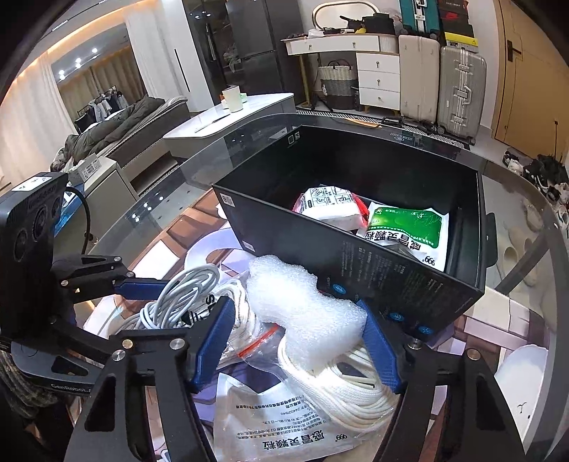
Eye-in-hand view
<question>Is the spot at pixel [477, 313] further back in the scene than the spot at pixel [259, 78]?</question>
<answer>no</answer>
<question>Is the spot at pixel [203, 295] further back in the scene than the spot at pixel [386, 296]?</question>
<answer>yes</answer>
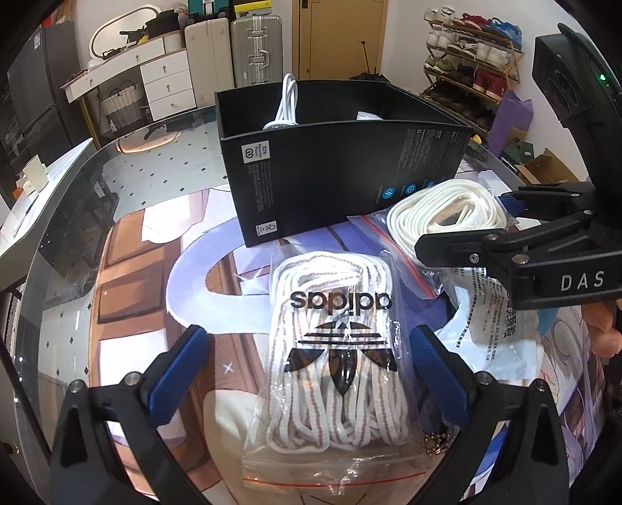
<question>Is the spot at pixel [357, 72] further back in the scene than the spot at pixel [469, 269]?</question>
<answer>yes</answer>
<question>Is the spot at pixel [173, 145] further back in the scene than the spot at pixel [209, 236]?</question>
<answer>yes</answer>
